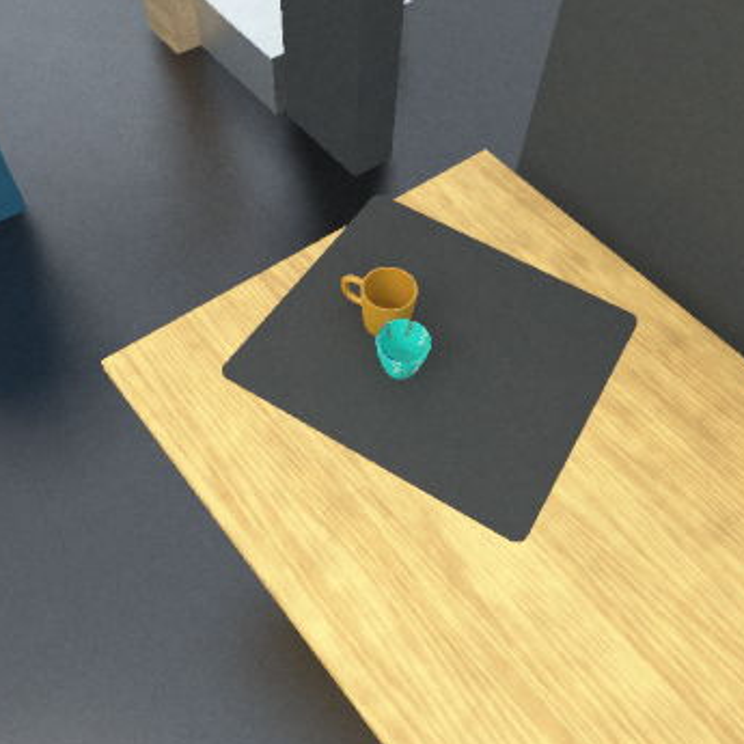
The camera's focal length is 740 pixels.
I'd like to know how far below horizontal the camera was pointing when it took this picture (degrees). 57 degrees
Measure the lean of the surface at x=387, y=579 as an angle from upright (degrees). 90 degrees
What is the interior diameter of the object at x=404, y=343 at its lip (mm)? 71 millimetres
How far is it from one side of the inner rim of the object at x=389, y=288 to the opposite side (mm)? 73 millimetres
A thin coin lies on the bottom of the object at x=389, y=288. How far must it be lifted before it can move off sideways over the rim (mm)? 68 millimetres
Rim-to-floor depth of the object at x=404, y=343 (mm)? 52 millimetres
